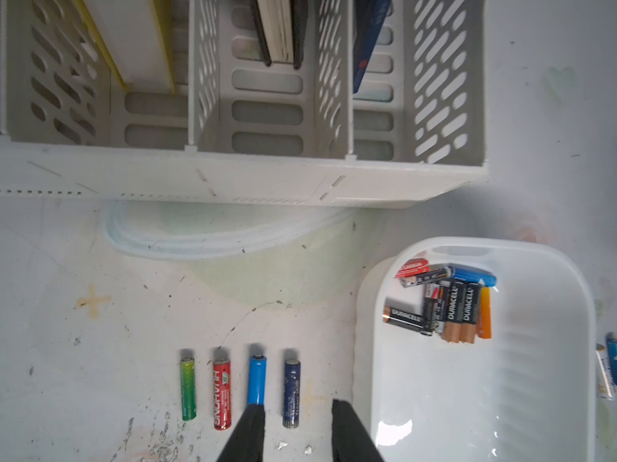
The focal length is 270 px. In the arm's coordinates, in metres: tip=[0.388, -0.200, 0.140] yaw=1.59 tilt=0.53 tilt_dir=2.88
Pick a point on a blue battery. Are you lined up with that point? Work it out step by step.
Blue battery: pixel (615, 346)
Where the gripper would land: (273, 322)
Gap right in the picture ≈ 0.332 m
Gap up in the picture ≈ -0.030 m
Picture right, in the arm's axes = (cos(yaw), sin(yaw)) = (cos(1.59), sin(1.59)) = (-0.019, 1.000)
Picture up, in the arm's axes = (-sin(yaw), cos(yaw)) = (-1.000, -0.019)
Move = gap right × picture right + gap up × picture up = 0.332 × (-0.019, 1.000) + (-0.030) × (-1.000, -0.019) = (0.024, 0.333) m
Target = tip + move = (0.388, -0.200) + (0.024, 0.333) = (0.412, 0.133) m
Length of the move = √(0.024² + 0.333²) = 0.334 m
Lined up (within 0.02 m)? 0.334 ≥ 0.02, so no
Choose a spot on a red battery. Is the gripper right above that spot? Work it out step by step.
Red battery: pixel (222, 367)
Where the gripper would land: (273, 322)
Gap right in the picture ≈ -0.040 m
Gap up in the picture ≈ -0.029 m
Picture right, in the arm's axes = (cos(yaw), sin(yaw)) = (cos(1.59), sin(1.59)) = (-0.019, 1.000)
Picture up, in the arm's axes = (-sin(yaw), cos(yaw)) = (-1.000, -0.019)
Move = gap right × picture right + gap up × picture up = -0.040 × (-0.019, 1.000) + (-0.029) × (-1.000, -0.019) = (0.030, -0.039) m
Target = tip + move = (0.388, -0.200) + (0.030, -0.039) = (0.418, -0.239) m
Length of the move = √(0.030² + (-0.039)²) = 0.049 m
Lined up (within 0.02 m)? 0.049 ≥ 0.02, so no
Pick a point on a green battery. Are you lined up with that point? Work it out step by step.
Green battery: pixel (187, 362)
Where the gripper would land: (273, 322)
Gap right in the picture ≈ -0.067 m
Gap up in the picture ≈ -0.026 m
Picture right, in the arm's axes = (cos(yaw), sin(yaw)) = (cos(1.59), sin(1.59)) = (-0.019, 1.000)
Picture up, in the arm's axes = (-sin(yaw), cos(yaw)) = (-1.000, -0.019)
Move = gap right × picture right + gap up × picture up = -0.067 × (-0.019, 1.000) + (-0.026) × (-1.000, -0.019) = (0.027, -0.067) m
Target = tip + move = (0.388, -0.200) + (0.027, -0.067) = (0.415, -0.267) m
Length of the move = √(0.027² + (-0.067)²) = 0.072 m
Lined up (within 0.02 m)? 0.072 ≥ 0.02, so no
